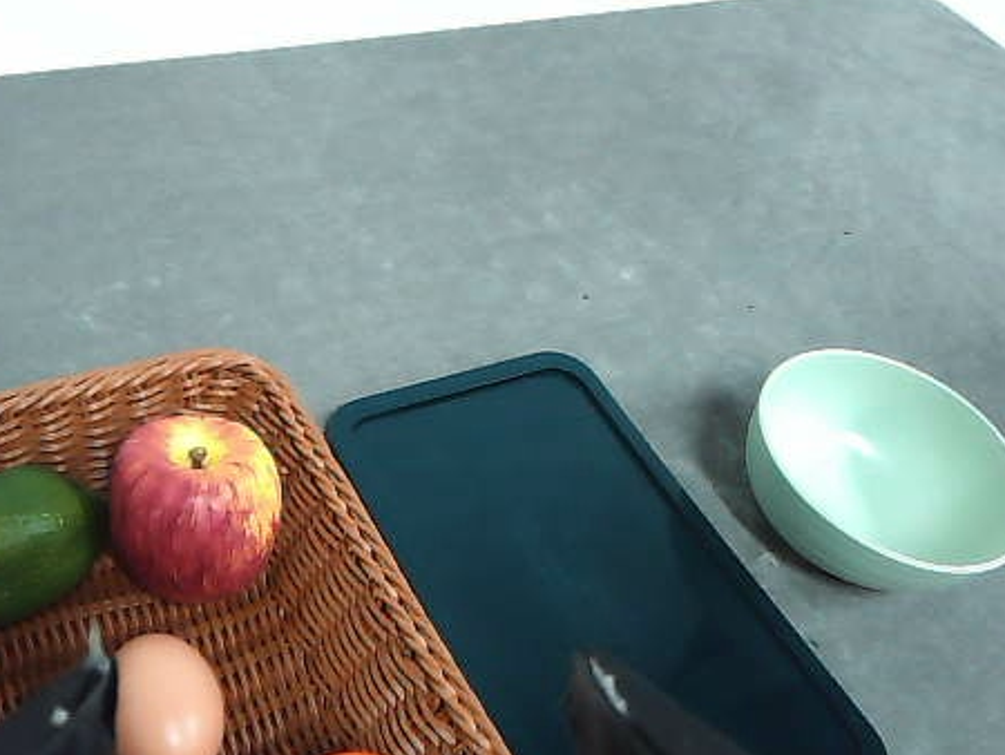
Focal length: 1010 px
Q1. If the camera rolled a half turn around its lens axis, which side of the image would the egg near column 168, row 711 be on, right or left?
A1. right

Q2. If a loop walks image rows from top to bottom, which of the apple or the egg near column 168, row 711 does it hit last?
A2. the egg

